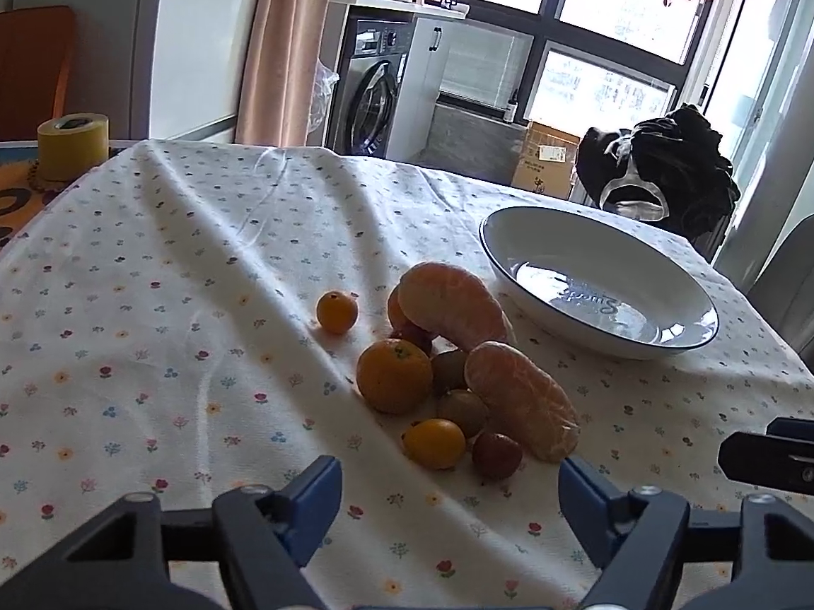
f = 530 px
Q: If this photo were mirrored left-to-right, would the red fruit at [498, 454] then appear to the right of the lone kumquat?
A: no
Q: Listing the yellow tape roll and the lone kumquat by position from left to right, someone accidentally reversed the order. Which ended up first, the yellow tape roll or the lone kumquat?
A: the lone kumquat
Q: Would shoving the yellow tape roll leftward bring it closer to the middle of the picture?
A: no
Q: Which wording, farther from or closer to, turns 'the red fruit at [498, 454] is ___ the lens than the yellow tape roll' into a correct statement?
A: closer to
